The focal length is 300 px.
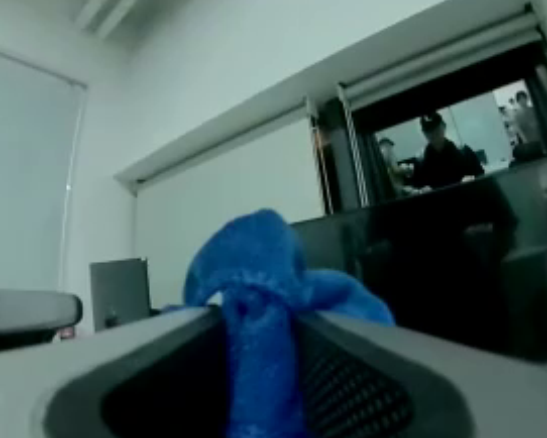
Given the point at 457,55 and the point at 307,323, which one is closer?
the point at 307,323

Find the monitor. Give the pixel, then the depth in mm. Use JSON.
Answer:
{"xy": [525, 255], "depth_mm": 370}

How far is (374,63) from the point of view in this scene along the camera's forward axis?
90.8 centimetres

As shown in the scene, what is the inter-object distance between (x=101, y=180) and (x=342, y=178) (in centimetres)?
141.3

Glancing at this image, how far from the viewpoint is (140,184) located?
1787 millimetres

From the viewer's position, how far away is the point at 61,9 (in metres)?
1.47

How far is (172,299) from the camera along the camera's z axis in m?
1.46

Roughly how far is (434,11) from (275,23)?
2.012ft

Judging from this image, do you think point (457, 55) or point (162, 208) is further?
point (162, 208)

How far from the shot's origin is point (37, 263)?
1.35 meters

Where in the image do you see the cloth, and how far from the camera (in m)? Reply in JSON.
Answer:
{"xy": [253, 346], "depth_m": 0.111}

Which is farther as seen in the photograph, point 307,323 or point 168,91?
point 168,91

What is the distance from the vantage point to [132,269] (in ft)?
3.56

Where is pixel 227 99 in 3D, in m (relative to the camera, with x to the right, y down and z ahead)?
(-0.188, -0.474, 1.149)

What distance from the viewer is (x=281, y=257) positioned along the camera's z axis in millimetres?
115

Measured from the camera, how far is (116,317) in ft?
3.96

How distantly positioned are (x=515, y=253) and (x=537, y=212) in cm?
6.5

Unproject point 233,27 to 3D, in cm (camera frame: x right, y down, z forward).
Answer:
(-18.5, -86.3, 120.3)

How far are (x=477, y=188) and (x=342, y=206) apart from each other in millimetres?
655
